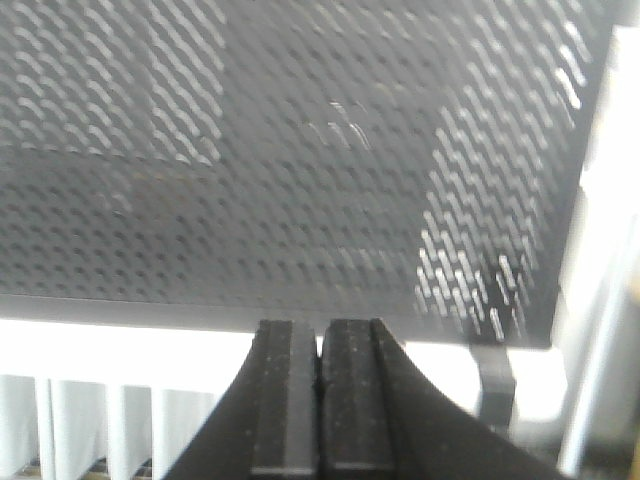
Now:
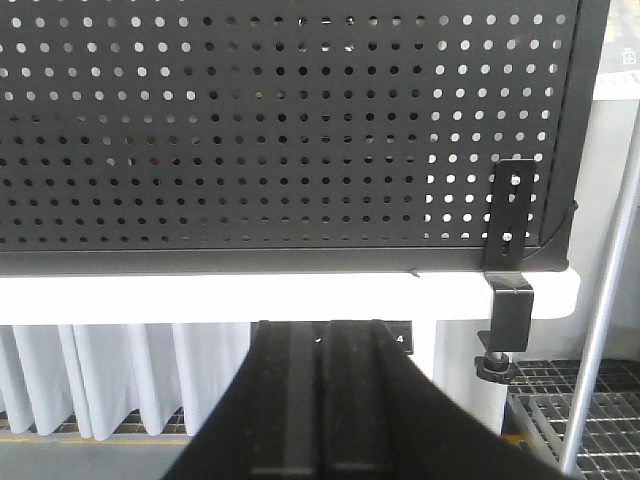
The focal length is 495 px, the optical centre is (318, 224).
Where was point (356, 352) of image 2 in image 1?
on the gripper
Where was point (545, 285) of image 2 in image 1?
[530, 365]
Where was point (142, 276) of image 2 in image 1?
[134, 328]
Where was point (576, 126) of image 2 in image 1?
[561, 214]
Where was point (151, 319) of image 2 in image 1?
[139, 373]
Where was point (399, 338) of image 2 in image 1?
hidden
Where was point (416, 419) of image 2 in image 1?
on the gripper
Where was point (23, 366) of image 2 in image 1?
out of view
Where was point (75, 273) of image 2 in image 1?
[68, 320]
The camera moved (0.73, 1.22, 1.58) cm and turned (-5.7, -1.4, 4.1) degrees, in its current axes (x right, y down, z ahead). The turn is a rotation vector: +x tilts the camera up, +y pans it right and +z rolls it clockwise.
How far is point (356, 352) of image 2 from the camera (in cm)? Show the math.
Same point in image 1: it moves with the camera, so can't triangulate
Depth ≈ 9.6 cm
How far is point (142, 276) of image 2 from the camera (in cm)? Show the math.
Same point in image 1: (134, 328)
Lens distortion: small
Without the rotation = (134, 328) rotated by (5.7, 1.4, -4.1) degrees = (157, 289)
Shift in x = 157 - 142 = 15 px
Pixels from centre = 157 - 318 = -161 px
Depth = (focal length * move right - pixels from centre * move ahead) / shift = (495 * 0.73 - (-161) * 1.58) / 15 = (361.35 - (-254.38)) / 15 = 615.73 / 15 = 41.0 cm
